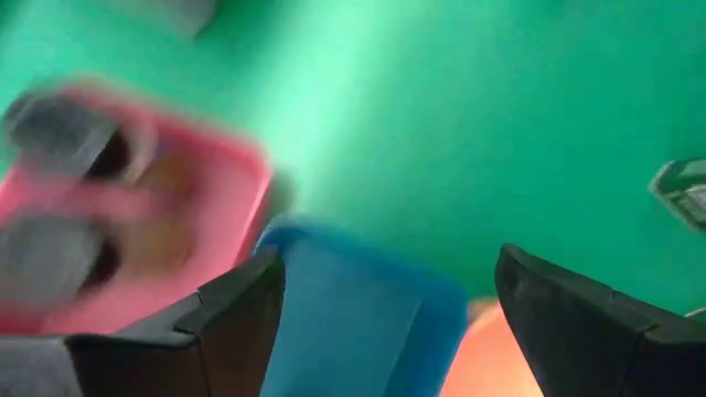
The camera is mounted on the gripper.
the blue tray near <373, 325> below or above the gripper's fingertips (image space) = below
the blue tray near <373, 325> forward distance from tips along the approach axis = 12 centimetres
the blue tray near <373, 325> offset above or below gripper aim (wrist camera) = down: 12 centimetres
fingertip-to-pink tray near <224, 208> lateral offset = left: 11 centimetres
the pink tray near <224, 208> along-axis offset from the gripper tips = 14 centimetres
